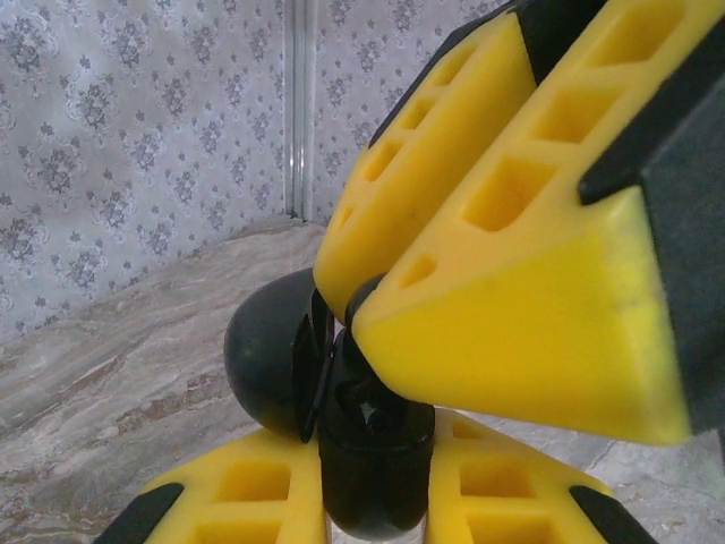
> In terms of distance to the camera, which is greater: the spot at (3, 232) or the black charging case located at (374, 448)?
The farther one is the spot at (3, 232).
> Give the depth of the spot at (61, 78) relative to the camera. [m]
I'd say 0.481 m.
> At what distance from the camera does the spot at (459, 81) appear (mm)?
80 mm.
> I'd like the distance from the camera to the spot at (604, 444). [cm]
It's 43.5 cm away.
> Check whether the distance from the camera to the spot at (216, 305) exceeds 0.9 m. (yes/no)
no
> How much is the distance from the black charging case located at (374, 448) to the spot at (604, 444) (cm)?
Somewhere around 45.9 cm.
